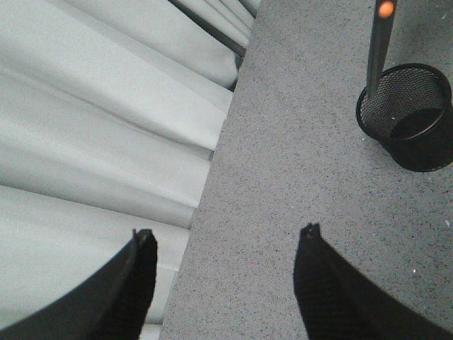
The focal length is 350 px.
left or right the scissors at column 381, row 27: right
range to the scissors at column 381, row 27 (centimetres): 25.5
